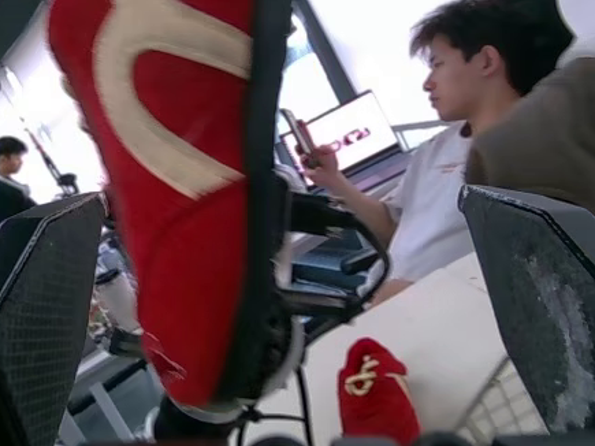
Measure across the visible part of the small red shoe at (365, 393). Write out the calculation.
Physical size ≈ 6.7 cm
Edge pixels: (339, 393), (408, 393)
Apparent size = 408 - 339 = 69 px
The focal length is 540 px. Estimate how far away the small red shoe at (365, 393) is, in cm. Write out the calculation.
Distance from the camera = focal length × physical size / apparent size = 540 × 6.7 / 69 = 52.4 cm
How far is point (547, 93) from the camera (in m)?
0.223
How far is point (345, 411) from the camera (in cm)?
51.8
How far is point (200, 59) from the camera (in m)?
0.108
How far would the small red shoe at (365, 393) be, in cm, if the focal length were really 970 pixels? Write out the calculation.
Distance from the camera = focal length × physical size / apparent size = 970 × 6.7 / 69 = 94.2 cm
